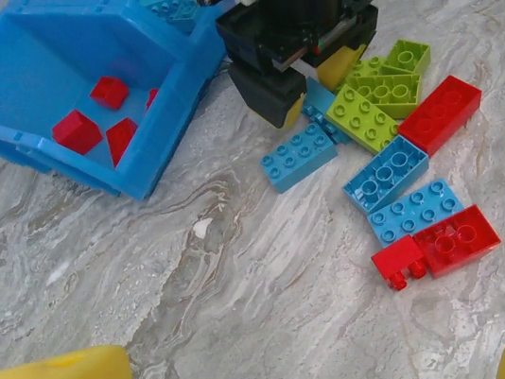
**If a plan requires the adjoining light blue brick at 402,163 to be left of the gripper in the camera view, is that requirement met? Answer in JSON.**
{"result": "no"}

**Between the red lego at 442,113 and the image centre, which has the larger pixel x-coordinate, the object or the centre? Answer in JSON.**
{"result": "the object"}

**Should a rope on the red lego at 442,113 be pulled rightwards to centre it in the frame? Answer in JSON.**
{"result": "no"}

